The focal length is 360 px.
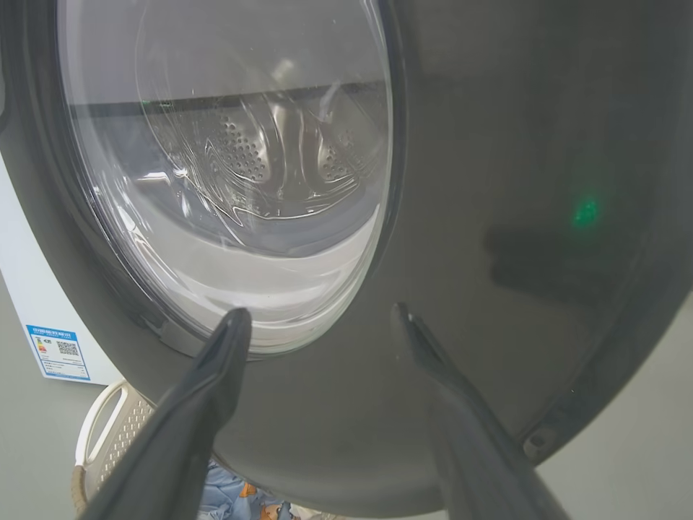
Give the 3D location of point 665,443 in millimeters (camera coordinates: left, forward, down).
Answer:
(-647, 736, 374)

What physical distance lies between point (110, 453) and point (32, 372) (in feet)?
0.88

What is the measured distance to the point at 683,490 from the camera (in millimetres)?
651

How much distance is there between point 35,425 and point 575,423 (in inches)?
25.27

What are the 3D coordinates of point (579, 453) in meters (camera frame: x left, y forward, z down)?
(-0.423, 0.668, 0.354)

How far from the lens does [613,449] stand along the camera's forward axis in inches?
27.35

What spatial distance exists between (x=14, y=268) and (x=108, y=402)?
0.637 feet

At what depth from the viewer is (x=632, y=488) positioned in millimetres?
632

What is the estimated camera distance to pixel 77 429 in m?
0.48

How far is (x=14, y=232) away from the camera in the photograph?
1.213 feet

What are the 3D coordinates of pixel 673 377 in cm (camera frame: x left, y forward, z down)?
(-82.6, 92.1, 29.7)

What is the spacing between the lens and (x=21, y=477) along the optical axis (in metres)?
0.42

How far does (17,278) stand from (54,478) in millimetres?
258

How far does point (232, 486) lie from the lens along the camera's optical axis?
39.5cm

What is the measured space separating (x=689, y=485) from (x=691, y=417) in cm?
22.1

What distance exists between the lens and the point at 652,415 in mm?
793

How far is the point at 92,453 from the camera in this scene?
14.21 inches
